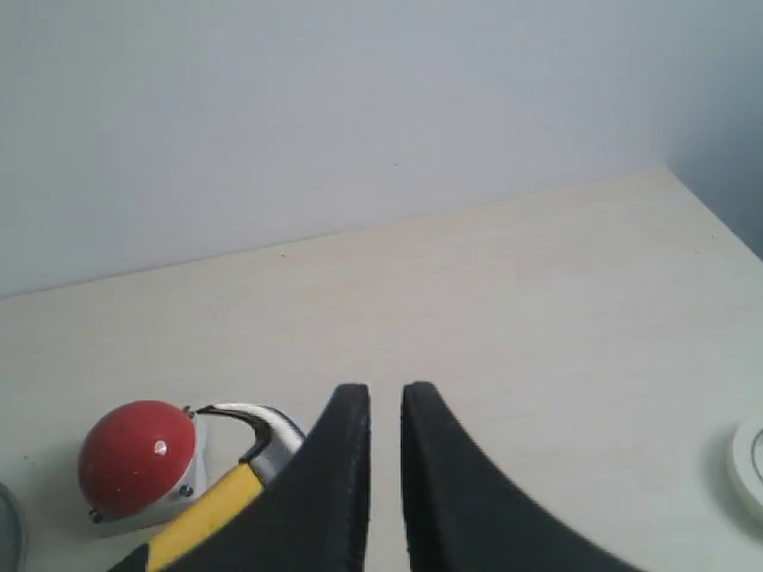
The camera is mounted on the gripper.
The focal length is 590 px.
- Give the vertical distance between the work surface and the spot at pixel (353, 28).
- 24.3 cm
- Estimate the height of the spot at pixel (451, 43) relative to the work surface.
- 21.1 cm
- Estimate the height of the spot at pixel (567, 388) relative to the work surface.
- 0.0 cm
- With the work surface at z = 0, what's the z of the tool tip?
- 33.2 cm
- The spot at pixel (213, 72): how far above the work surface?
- 22.5 cm
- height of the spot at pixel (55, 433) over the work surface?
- 0.0 cm
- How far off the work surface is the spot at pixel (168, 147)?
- 15.6 cm
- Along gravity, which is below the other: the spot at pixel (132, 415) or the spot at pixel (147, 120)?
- the spot at pixel (132, 415)
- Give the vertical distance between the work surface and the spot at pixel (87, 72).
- 24.6 cm
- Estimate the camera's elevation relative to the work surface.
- 43.5 cm
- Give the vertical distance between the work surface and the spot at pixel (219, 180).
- 10.7 cm
